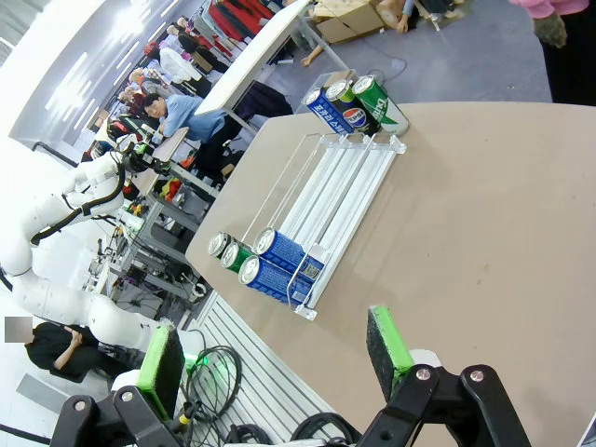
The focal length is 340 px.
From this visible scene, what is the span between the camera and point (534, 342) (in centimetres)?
31.5

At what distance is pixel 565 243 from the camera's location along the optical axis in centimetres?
32.5

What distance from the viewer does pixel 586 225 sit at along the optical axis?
308mm

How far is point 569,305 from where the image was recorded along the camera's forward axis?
0.298 metres

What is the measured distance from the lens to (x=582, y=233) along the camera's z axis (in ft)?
1.018
